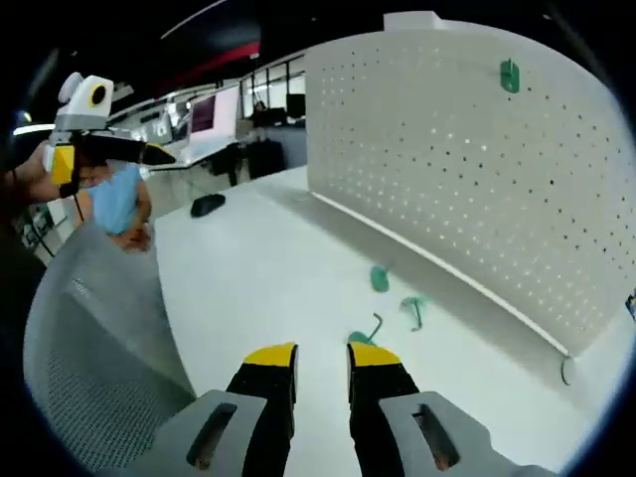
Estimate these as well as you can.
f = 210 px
Estimate the camera's range to the spot at (465, 264).
Answer:
10.8 inches
What's the 3D distance the spot at (166, 118) to the spot at (364, 100)?
Answer:
215.8 inches
Compared with the spot at (437, 190), is the spot at (166, 118) farther from the camera? Reply YES or NO.
Answer:
YES
How far from the camera would you say the spot at (322, 76) is?
Answer:
12.5 inches
I need to know if the spot at (165, 115) is closer than 50 inches to the camera. Reply YES or NO.
Answer:
NO
